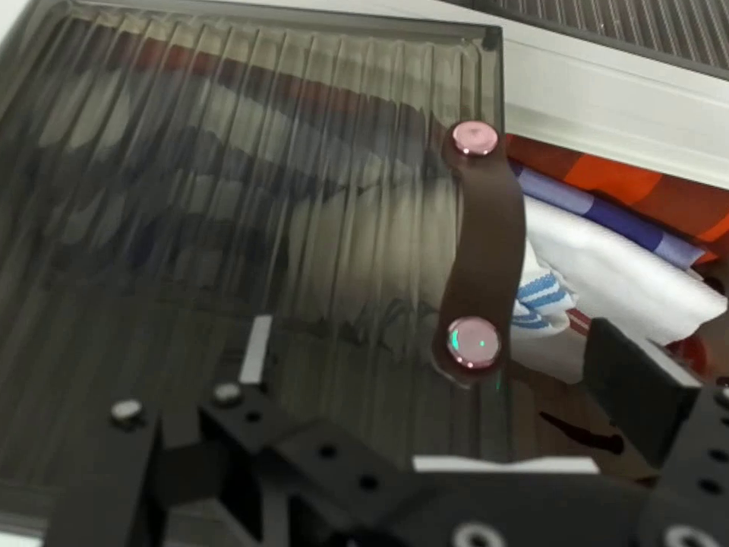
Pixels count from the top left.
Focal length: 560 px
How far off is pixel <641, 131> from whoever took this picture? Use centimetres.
approx. 29.1 cm
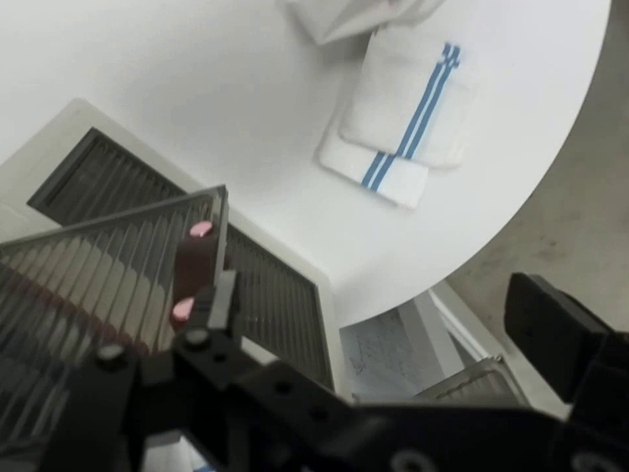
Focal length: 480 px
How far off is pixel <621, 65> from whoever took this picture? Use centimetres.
approx. 127.4 cm
